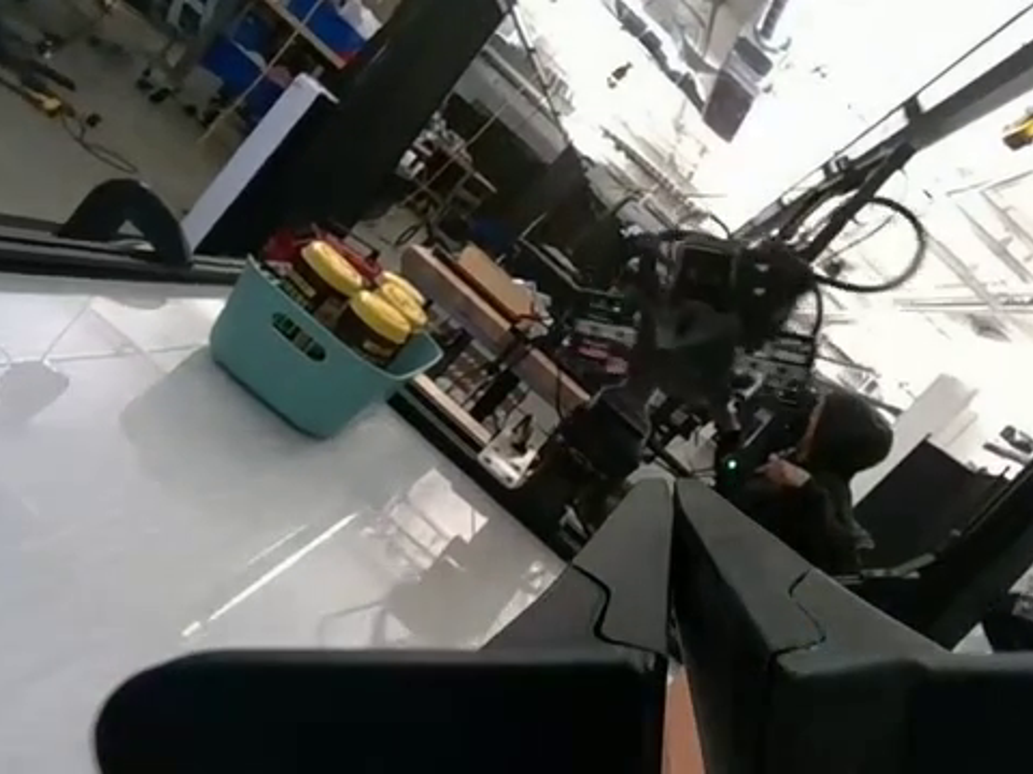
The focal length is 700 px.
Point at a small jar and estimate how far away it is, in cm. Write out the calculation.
Pixel: (371, 330)
Opposite edges: (347, 307), (398, 347)
Apparent size = √((398 - 347)² + (347 - 307)²) = 65 px
True size ≈ 4.7 cm
Depth = focal length · true size / apparent size = 700 · 4.7 / 65 = 50.6 cm
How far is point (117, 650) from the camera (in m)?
0.278
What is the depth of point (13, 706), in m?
0.234
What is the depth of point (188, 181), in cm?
357.3
